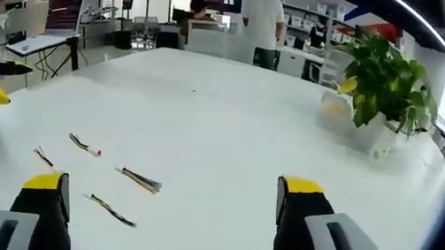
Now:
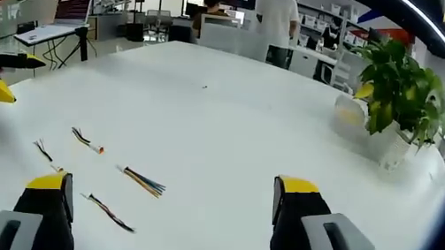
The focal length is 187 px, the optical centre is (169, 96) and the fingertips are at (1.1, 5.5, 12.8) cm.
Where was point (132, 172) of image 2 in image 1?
[129, 172]
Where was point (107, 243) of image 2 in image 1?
[110, 238]
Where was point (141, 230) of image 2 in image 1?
[141, 225]
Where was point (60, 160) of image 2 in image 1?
[59, 164]
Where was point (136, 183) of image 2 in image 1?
[134, 182]
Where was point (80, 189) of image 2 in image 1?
[81, 190]
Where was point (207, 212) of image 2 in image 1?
[202, 206]
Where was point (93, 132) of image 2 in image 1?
[90, 136]
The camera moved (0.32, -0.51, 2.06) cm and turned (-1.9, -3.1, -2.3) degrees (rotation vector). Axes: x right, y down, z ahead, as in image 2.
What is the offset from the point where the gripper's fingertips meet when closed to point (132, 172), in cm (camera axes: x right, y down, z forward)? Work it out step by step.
Match in image 1: (129, 172)
Lens distortion: small
With the camera's turn undone = (129, 172) rotated by (1.9, 3.1, 2.3) degrees = (137, 163)
Shift in y = 163 - 172 = -9 px, too small to triangulate
Depth by eye ≈ 25.7 cm
Right of the camera ≈ -5.5 cm
Down from the camera ≈ 11.4 cm
From the fingertips = (right, down, depth) - fingertips = (-5.5, 11.4, 25.7) - (1.1, 5.5, 12.8) = (-6.6, 5.9, 12.9) cm
Between the fingers? no
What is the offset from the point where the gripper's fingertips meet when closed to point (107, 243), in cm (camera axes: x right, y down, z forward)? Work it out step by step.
Match in image 1: (110, 238)
Lens distortion: too large to triangulate
Depth by eye ≈ 15.3 cm
Right of the camera ≈ -7.0 cm
Down from the camera ≈ 16.6 cm
From the fingertips = (right, down, depth) - fingertips = (-7.0, 16.6, 15.3) - (1.1, 5.5, 12.8) = (-8.1, 11.1, 2.5) cm
Between the fingers? no
